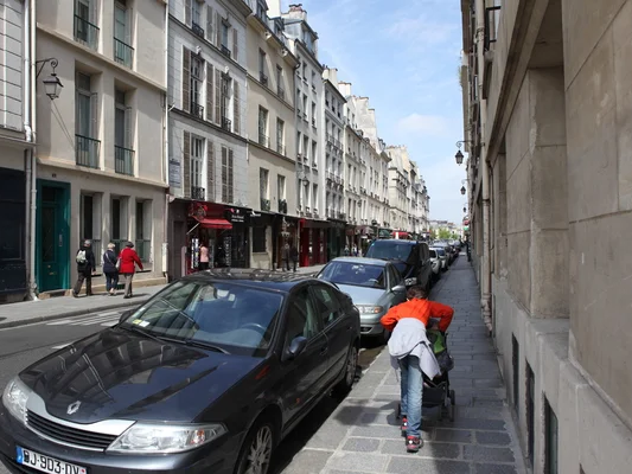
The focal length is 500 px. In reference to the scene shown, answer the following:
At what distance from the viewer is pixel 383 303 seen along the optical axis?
9505mm

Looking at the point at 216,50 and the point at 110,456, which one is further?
the point at 216,50

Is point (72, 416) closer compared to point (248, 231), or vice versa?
point (72, 416)

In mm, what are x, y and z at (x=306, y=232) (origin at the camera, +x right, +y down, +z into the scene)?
(-778, -336, 39993)

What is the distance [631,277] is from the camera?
5.70 ft

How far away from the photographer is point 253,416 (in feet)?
11.3

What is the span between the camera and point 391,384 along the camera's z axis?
6524 millimetres

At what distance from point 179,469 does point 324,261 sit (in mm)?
41361

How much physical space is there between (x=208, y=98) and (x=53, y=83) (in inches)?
430

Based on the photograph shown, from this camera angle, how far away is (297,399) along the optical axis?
14.1 ft

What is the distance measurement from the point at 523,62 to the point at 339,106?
47864mm

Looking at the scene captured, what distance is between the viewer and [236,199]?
27.4 meters

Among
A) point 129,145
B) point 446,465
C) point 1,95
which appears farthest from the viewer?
point 129,145

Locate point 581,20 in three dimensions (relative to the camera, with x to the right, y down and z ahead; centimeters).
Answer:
(121, -99, 229)

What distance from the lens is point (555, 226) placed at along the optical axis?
409 cm

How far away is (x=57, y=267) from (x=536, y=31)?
15807 mm

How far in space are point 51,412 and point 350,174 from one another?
171 ft

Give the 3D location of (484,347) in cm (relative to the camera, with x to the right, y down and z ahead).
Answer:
(296, 195, 879)

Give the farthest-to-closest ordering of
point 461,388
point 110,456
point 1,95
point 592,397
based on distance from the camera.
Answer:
point 1,95, point 461,388, point 110,456, point 592,397

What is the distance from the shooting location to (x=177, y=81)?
869 inches

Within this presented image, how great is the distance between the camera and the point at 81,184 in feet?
54.1

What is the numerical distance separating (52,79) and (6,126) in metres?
1.88

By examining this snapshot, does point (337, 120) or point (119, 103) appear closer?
point (119, 103)
